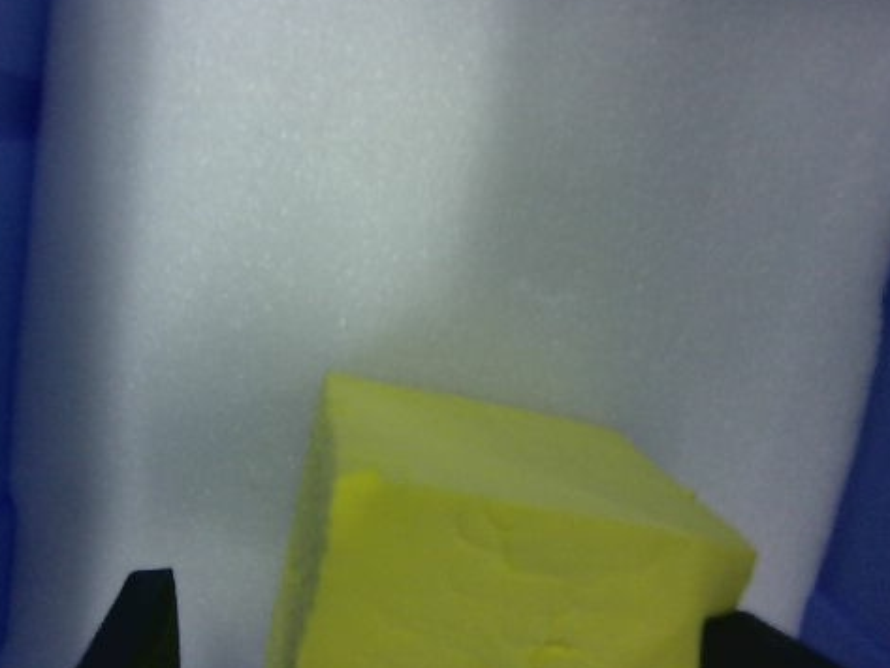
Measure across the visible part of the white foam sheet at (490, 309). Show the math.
True size ≈ 16.8 cm
Edge pixels: (32, 249), (872, 360)
Apparent size = √((872 − 32)² + (360 − 249)²) = 847 px
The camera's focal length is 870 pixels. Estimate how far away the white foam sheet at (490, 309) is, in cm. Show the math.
Depth = focal length × true size / apparent size = 870 × 16.8 / 847 = 17.3 cm
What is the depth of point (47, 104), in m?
0.162
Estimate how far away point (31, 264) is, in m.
0.167
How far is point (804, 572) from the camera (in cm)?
18.4
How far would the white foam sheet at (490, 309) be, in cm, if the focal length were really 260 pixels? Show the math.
Depth = focal length × true size / apparent size = 260 × 16.8 / 847 = 5.2 cm
